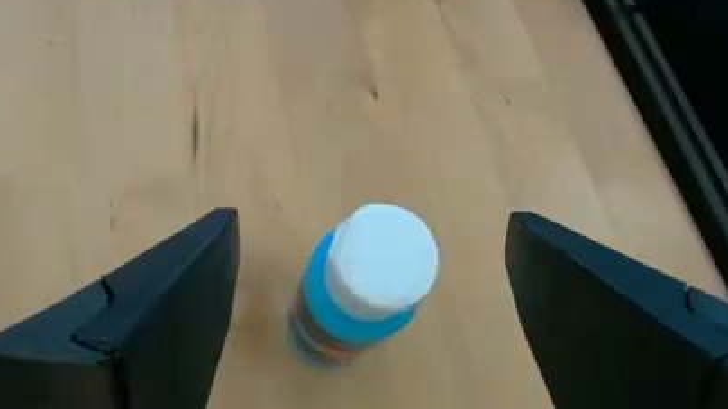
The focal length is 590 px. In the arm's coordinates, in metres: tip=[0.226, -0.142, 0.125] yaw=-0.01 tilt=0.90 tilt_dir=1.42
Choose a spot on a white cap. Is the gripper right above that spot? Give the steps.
White cap: at (381, 256)
Going straight down, the gripper lands at: (323, 305)
Offset right in the image ≈ 0.012 m
Offset up in the image ≈ 0.009 m
Image right, in the arm's axes = (cos(yaw), sin(yaw)) = (cos(-0.01), sin(-0.01)) = (1.000, -0.010)
Image up, in the arm's axes = (-sin(yaw), cos(yaw)) = (0.010, 1.000)
Move = offset right × image right + offset up × image up = 0.012 × (1.000, -0.010) + 0.009 × (0.010, 1.000) = (0.012, 0.009) m
Goal = tip + move = (0.226, -0.142) + (0.012, 0.009) = (0.238, -0.133) m
Length of the move = √(0.012² + 0.009²) = 0.015 m
Lined up (within 0.02 m)? 0.015 < 0.02, so yes
